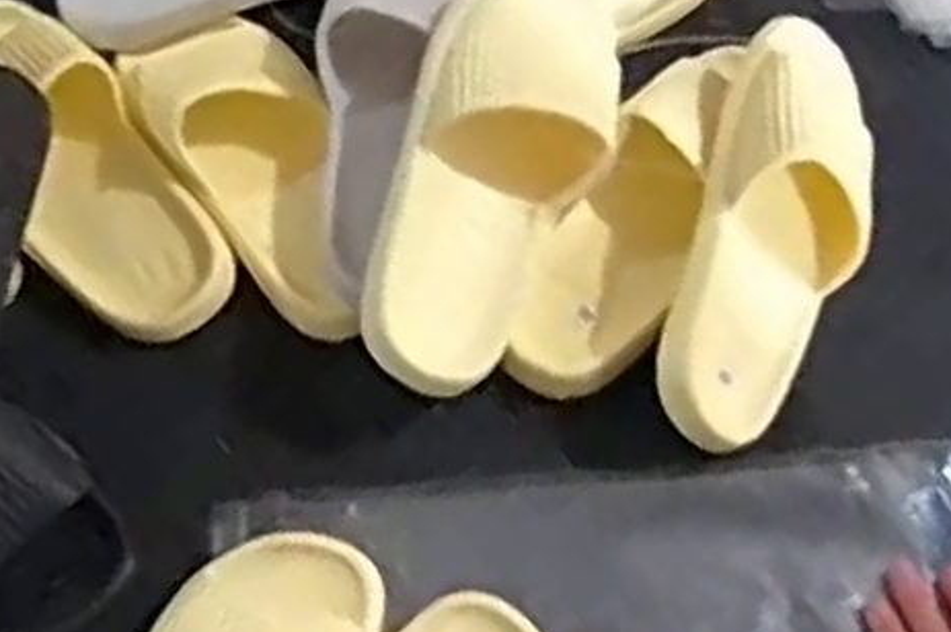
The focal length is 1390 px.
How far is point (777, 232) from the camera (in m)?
0.753
